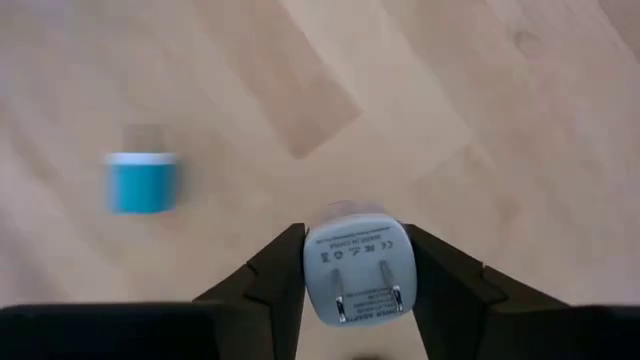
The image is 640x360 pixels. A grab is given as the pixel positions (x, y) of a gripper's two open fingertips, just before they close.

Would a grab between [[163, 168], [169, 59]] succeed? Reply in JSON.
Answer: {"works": false, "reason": "finger_hits_object"}

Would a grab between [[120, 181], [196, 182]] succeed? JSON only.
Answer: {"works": true}

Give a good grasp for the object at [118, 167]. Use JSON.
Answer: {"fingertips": [[143, 236], [179, 125]]}

